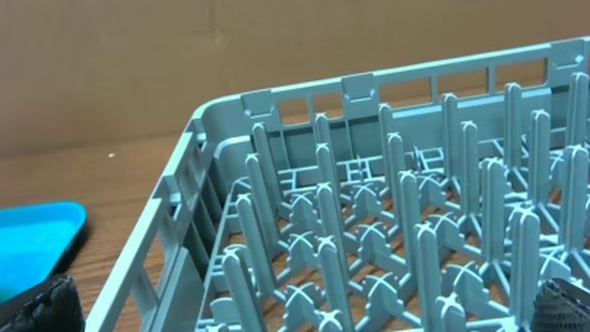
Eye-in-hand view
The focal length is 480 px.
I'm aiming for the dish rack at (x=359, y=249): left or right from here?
Right.

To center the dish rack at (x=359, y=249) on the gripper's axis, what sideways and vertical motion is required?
Right by 4.0 centimeters and down by 16.2 centimeters.

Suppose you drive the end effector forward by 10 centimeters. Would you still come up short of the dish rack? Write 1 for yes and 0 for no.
1

